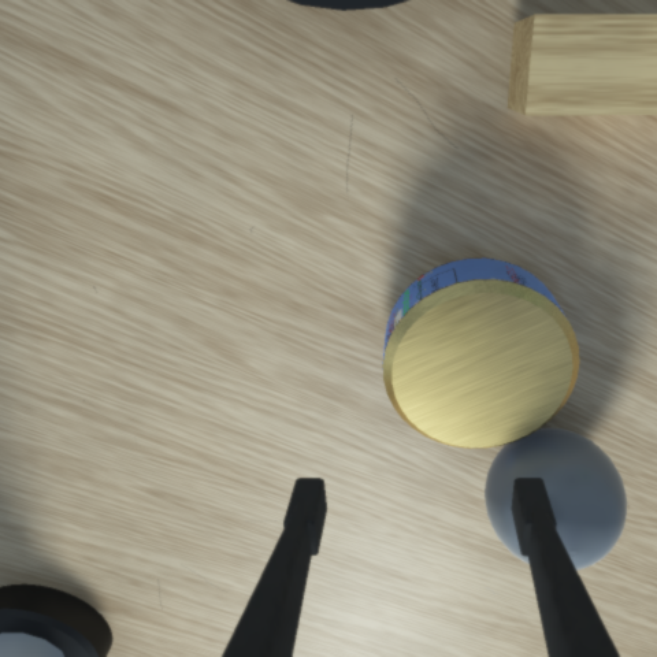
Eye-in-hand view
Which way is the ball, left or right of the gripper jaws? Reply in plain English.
The ball is positioned to the gripper's right.
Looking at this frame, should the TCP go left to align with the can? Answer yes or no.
no
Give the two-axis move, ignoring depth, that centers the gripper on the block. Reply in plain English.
Pointing the fingers straight at the block calls for a shift of 7.6 cm right and 12.5 cm up.
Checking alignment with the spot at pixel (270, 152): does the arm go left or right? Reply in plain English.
To bring the tool in line with the spot at pixel (270, 152), nudge it left.
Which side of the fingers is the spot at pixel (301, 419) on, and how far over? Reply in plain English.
The lateral offset of the spot at pixel (301, 419) from the gripper fingertips is 6.1 cm left.
